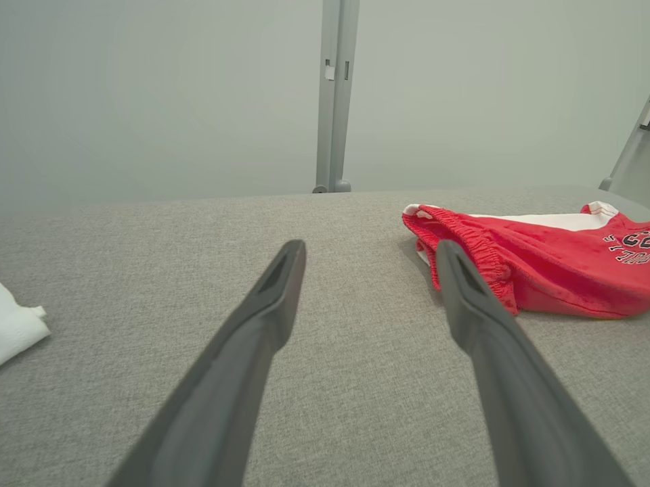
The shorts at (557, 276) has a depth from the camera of 25 cm.
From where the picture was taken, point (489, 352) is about 7 cm away.
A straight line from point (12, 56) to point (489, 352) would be 76 cm long.
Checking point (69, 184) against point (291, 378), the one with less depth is point (291, 378).
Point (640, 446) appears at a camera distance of 18 cm.
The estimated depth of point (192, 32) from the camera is 56 cm.
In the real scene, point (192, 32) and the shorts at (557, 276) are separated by 64 cm, point to point.
